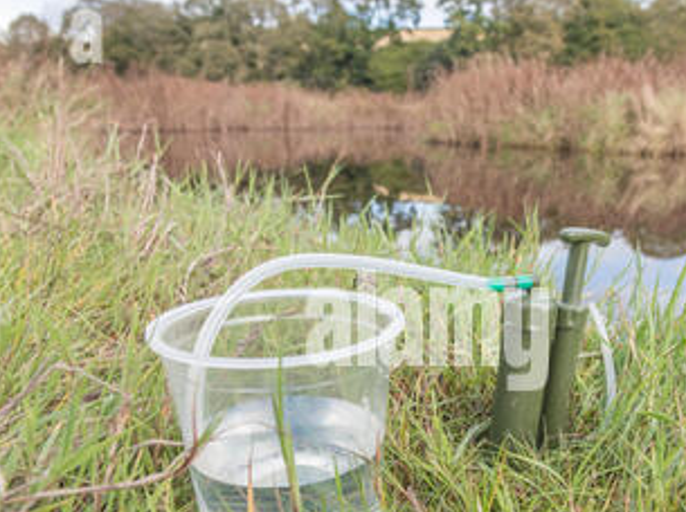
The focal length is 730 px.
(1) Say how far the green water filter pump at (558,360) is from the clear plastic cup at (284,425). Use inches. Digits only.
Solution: 9.7
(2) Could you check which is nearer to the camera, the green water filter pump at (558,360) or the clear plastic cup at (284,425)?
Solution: clear plastic cup
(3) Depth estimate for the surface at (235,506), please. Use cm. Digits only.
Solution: 54.2
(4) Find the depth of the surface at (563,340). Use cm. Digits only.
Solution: 63.7
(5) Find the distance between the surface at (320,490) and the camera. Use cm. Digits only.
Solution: 55.6
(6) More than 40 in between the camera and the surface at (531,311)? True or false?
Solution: False
